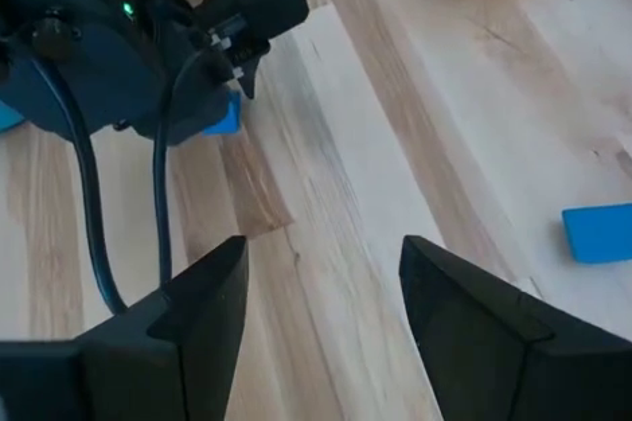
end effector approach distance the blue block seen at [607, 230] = 12.8 cm
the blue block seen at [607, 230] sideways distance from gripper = right by 17.4 cm
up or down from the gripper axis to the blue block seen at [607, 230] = down
